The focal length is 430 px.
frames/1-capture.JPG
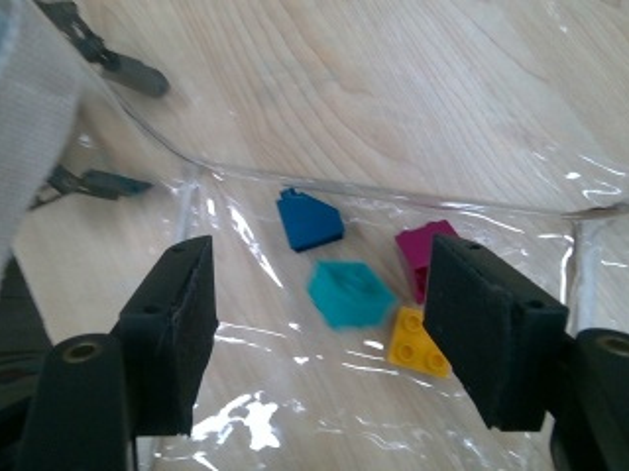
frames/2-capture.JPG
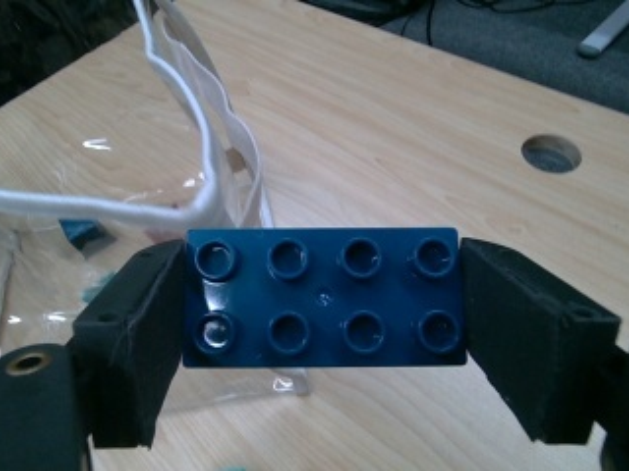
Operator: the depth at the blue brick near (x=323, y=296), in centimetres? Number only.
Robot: 9.5
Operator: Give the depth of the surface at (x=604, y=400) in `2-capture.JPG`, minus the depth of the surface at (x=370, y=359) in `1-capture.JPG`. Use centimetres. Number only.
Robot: -18.5
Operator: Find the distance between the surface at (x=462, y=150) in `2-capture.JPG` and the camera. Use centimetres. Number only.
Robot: 41.3
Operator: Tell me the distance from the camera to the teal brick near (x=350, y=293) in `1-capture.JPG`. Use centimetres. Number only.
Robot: 24.0
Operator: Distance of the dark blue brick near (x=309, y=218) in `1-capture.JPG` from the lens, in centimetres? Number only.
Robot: 23.4
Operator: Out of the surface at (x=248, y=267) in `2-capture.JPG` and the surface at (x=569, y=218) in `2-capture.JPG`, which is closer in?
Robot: surface at (x=248, y=267) in `2-capture.JPG`
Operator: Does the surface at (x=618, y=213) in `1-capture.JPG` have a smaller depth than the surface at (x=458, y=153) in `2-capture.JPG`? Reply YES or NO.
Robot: YES
